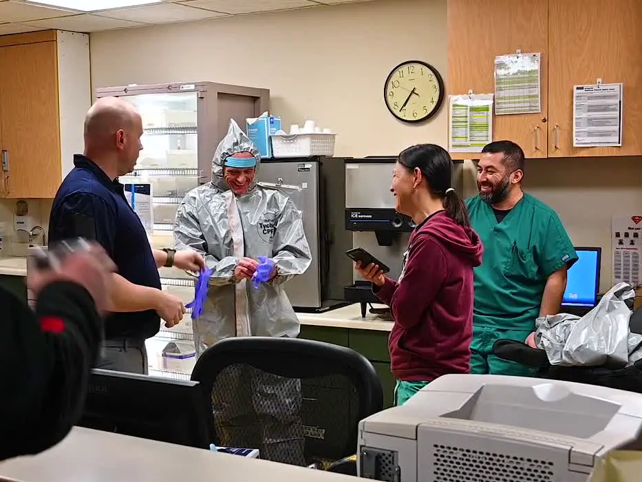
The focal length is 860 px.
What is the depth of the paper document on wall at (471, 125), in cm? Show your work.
Edge pixels: (471, 91), (471, 152)
True size ≈ 29.9 cm
Size in pixels = 152 − 91 = 61 px
Distance = focal length × true size / size in pixels = 860 × 29.9 / 61 = 421.5 cm
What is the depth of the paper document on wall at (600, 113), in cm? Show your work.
Edge pixels: (598, 79), (598, 147)
True size ≈ 30.5 cm
Size in pixels = 147 − 79 = 68 px
Distance = focal length × true size / size in pixels = 860 × 30.5 / 68 = 385.7 cm
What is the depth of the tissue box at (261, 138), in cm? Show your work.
Edge pixels: (264, 112), (264, 158)
True size ≈ 26.5 cm
Size in pixels = 158 − 112 = 46 px
Distance = focal length × true size / size in pixels = 860 × 26.5 / 46 = 495.4 cm
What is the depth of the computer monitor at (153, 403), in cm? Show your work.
Edge pixels: (87, 395), (211, 417)
True size ≈ 23.3 cm
Size in pixels = √((211 − 87)² + (417 − 395)²) = 126 px
Distance = focal length × true size / size in pixels = 860 × 23.3 / 126 = 159.0 cm
